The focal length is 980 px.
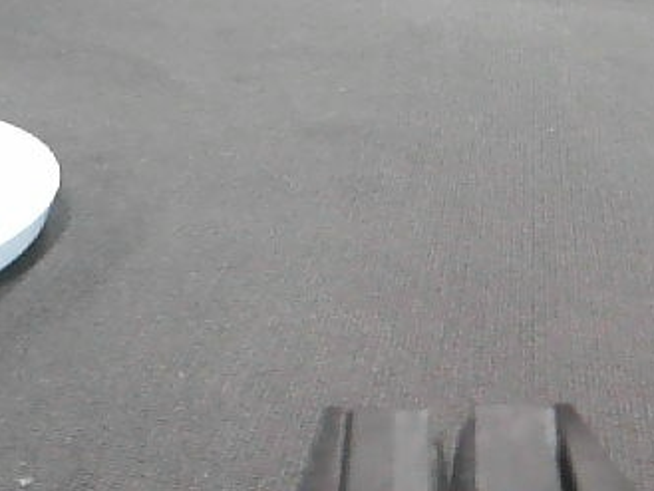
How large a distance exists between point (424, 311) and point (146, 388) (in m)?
0.12

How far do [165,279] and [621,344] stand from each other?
0.19 meters

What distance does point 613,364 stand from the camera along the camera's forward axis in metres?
0.37

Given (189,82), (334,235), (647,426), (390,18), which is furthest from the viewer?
(390,18)

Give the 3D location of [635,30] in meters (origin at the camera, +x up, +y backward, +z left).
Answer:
(0.175, -0.774, -0.250)

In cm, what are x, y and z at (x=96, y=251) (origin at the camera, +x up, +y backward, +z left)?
(-0.2, -43.9, 9.8)

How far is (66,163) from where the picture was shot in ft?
1.69

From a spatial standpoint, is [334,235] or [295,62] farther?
[295,62]

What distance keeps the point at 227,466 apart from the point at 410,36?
0.48 metres

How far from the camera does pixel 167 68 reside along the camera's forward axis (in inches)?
25.36

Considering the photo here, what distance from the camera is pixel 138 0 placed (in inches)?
30.21

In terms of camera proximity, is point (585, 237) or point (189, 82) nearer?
point (585, 237)

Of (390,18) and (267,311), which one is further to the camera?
(390,18)

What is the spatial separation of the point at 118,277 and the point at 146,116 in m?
0.17

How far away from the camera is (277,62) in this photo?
66.3 cm

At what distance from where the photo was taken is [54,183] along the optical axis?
45.9 centimetres

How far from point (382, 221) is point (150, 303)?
12.3cm

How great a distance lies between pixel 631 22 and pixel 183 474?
620 mm

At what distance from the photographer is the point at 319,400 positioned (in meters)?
0.35

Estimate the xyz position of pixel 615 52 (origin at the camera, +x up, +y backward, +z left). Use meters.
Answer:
(0.146, -0.723, -0.218)

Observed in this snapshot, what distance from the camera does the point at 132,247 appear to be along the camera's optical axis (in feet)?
1.45

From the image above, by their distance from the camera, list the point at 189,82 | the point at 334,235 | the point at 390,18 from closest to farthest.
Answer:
the point at 334,235
the point at 189,82
the point at 390,18

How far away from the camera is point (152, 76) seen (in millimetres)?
628
